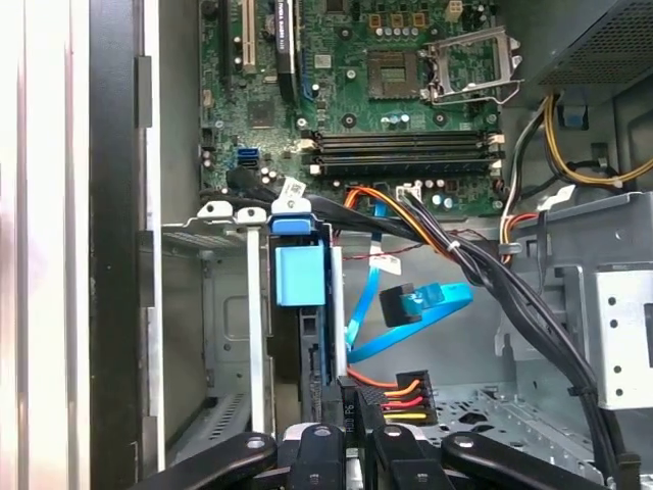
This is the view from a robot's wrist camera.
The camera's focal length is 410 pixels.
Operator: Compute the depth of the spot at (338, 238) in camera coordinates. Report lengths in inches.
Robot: 10.7 inches
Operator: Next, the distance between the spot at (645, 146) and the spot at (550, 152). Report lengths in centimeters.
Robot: 8.4 centimeters
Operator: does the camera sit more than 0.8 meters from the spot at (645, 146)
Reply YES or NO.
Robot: NO
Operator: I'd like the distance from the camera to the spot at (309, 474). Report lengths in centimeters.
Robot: 9.0 centimeters
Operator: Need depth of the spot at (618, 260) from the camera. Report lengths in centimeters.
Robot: 20.9 centimeters
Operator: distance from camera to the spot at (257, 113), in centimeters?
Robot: 32.7 centimeters
